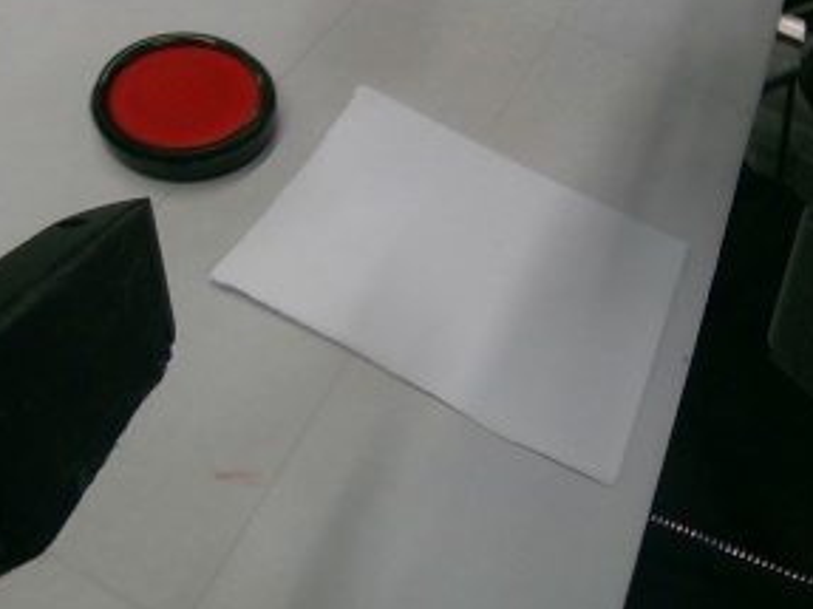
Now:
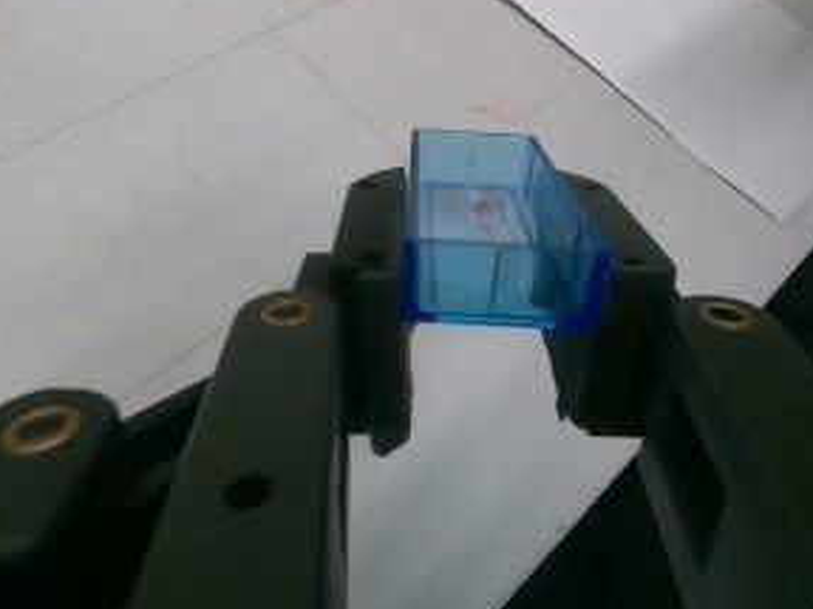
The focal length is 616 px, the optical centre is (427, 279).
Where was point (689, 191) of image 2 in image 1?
[500, 488]
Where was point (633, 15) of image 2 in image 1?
[384, 251]
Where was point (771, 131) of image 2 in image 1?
[571, 356]
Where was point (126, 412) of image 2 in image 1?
out of view
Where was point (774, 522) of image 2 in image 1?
on the gripper
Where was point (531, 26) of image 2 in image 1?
[266, 315]
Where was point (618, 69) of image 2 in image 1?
[383, 339]
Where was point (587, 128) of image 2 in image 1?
[363, 447]
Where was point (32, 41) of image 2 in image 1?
out of view
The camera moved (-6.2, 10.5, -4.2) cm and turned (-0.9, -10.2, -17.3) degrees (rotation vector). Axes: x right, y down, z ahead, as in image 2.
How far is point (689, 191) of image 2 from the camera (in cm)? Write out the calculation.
In image 1: (500, 488)
Lens distortion: small
With the camera's turn undone = (500, 488) rotated by (0.9, 10.2, 17.3) degrees = (546, 512)
Parallax in y = 512 - 191 = 321 px
Pixels from centre = 512 - 279 = 233 px
Depth = (focal length × move down - pixels from centre × move ahead) / parallax = (616 × 10.5 - 233 × (-4.2)) / 321 = (6468 - (-978.6)) / 321 = 7446.6 / 321 = 23.2 cm
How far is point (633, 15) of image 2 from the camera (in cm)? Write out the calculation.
In image 1: (384, 251)
Lens distortion: small
With the camera's turn undone = (384, 251) rotated by (0.9, 10.2, 17.3) degrees = (504, 246)
Parallax in y = 246 - 15 = 231 px
Pixels from centre = 246 - 279 = -33 px
Depth = (focal length × move down - pixels from centre × move ahead) / parallax = (616 × 10.5 - (-33) × (-4.2)) / 231 = (6468 - 138.6) / 231 = 6329.4 / 231 = 27.4 cm
